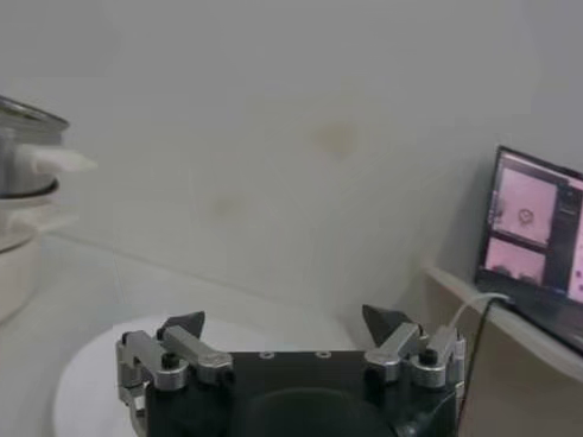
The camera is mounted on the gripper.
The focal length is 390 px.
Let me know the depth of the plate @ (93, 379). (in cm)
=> 34.6 cm
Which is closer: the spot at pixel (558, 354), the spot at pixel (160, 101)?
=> the spot at pixel (558, 354)
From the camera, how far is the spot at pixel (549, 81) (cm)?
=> 74.9 cm
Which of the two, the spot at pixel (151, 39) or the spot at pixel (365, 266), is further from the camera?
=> the spot at pixel (365, 266)
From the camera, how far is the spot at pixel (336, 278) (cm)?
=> 76.3 cm
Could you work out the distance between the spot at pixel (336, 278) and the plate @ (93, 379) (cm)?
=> 49.7 cm
